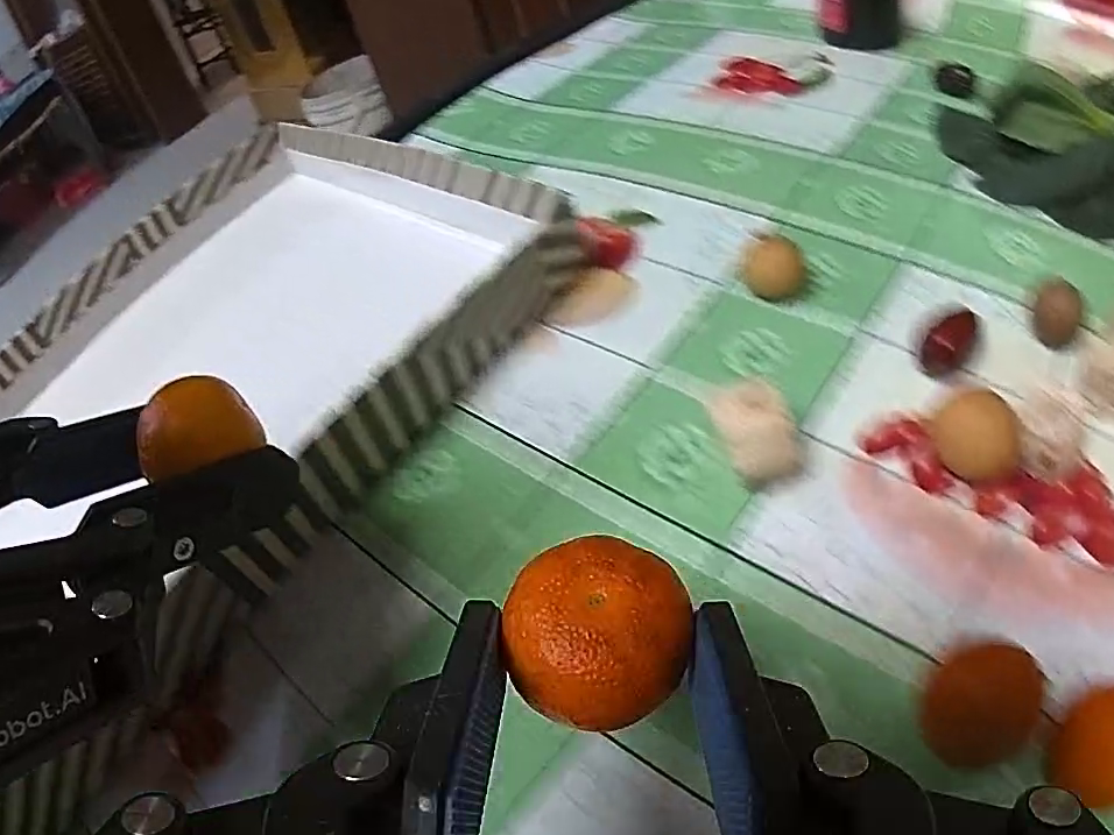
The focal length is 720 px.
Moving the white bucket at (347, 97) over to the red fruit at (607, 243) requires a horizontal shift in the frame to the right.
If the white bucket at (347, 97) were picked up and set down at the orange at (593, 616), it would have traveled across the image to the right.
In image terms, the vertical direction the white bucket at (347, 97) must move to reach the orange at (593, 616) is down.
toward the red fruit at (607, 243), the camera-relative depth direction for the orange at (593, 616): farther
Pushing the orange at (593, 616) to the white bucket at (347, 97) moves it, in depth from the camera, farther
Looking at the image, the orange at (593, 616) is positioned relative to the red fruit at (607, 243) in this vertical direction: down.
